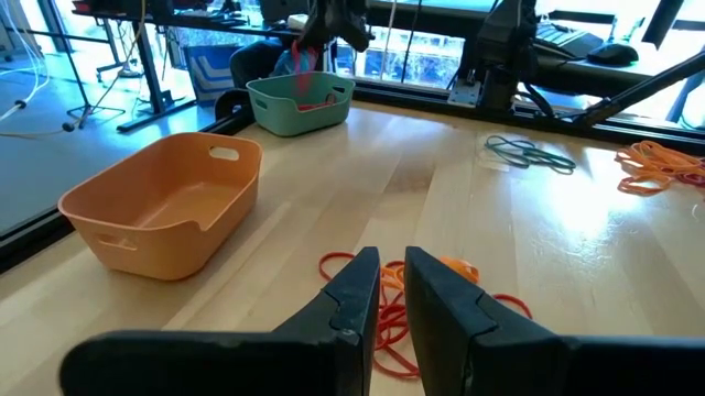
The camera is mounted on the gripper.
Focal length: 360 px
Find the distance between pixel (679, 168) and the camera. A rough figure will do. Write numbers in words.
Four hundred seventy-three millimetres.
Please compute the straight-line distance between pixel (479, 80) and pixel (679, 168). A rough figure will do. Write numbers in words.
Three hundred forty-three millimetres.
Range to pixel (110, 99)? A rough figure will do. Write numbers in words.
Two thousand seven hundred eighty millimetres.
